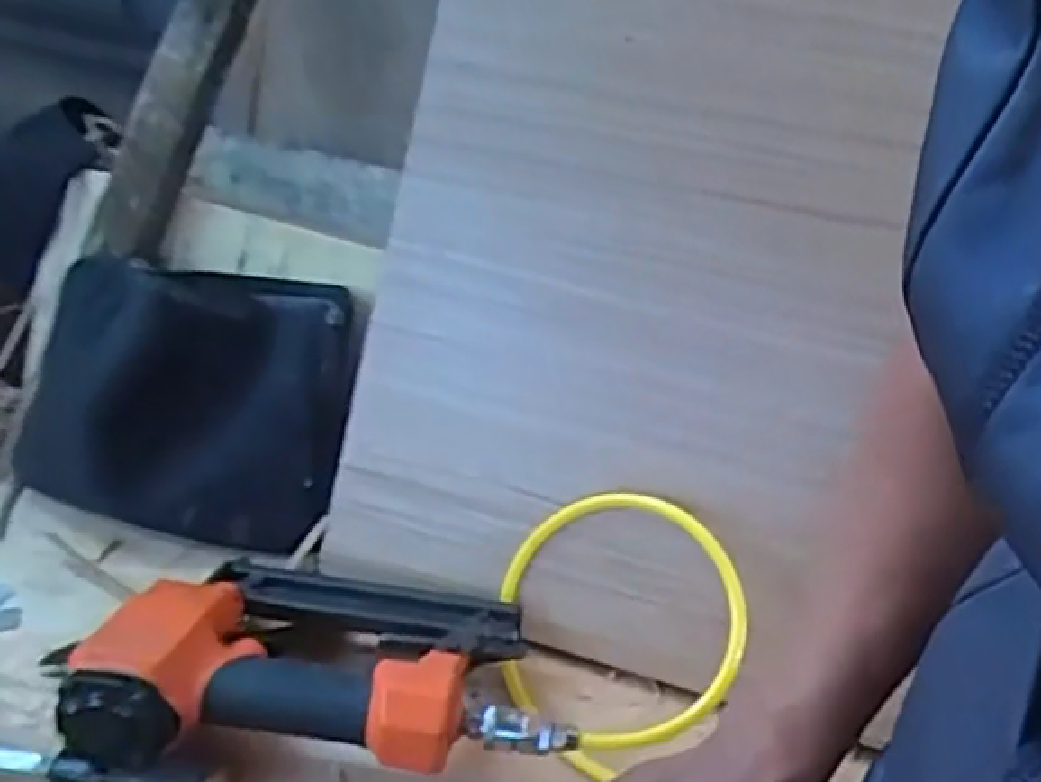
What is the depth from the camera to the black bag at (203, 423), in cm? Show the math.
Edges: (41, 369), (345, 426)
Physical size parallel to the image plane ≈ 21.5 cm
Size in pixels = sqrt((345 - 41)^2 + (426 - 369)^2) = 309 px
Focal length ≈ 1000 px
Depth = focal length * physical size / size in pixels = 1000 * 21.5 / 309 = 69.6 cm
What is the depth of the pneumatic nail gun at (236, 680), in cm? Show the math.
Edges: (56, 731), (574, 735)
Physical size parallel to the image plane ≈ 29.0 cm
Size in pixels = sqrt((574 - 56)^2 + (735 - 731)^2) = 518 px
Depth = focal length * physical size / size in pixels = 1000 * 29.0 / 518 = 56.0 cm
